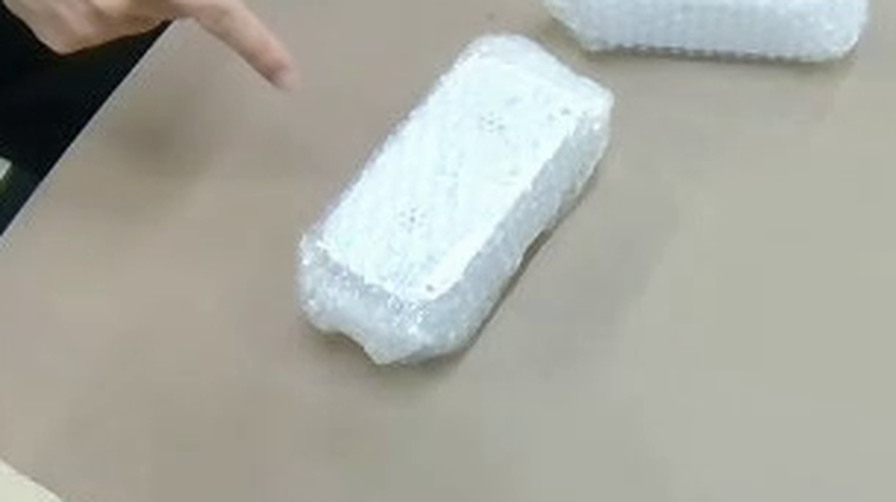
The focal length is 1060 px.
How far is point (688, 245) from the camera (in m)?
0.524
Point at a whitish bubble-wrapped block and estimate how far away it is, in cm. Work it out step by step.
Position in the image: (406, 265)
Opposite edges: (380, 148), (524, 254)
Size in the image = √((524 - 380)² + (254 - 148)²) = 179 px
Real size ≈ 8.5 cm
Distance = focal length × real size / size in the image = 1060 × 8.5 / 179 = 50.3 cm
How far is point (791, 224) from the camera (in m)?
0.526
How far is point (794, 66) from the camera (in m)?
0.566
